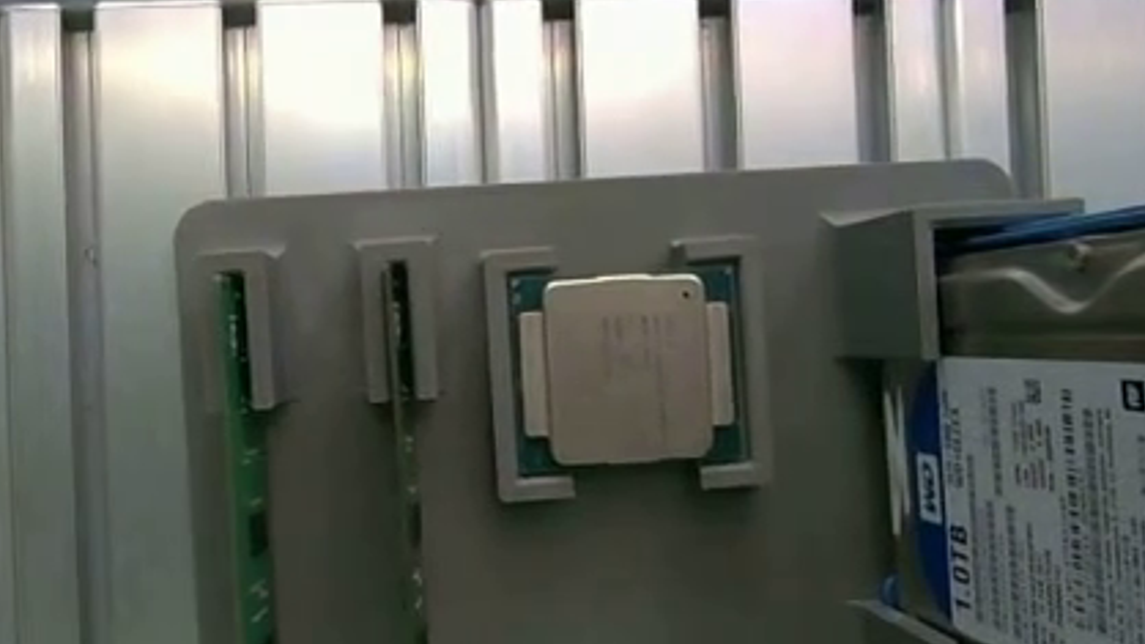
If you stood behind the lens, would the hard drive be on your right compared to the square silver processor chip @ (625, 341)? yes
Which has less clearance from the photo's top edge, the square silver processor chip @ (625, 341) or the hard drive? the square silver processor chip
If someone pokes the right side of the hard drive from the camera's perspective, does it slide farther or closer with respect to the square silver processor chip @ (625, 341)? closer
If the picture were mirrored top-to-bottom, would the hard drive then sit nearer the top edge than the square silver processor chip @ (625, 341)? yes
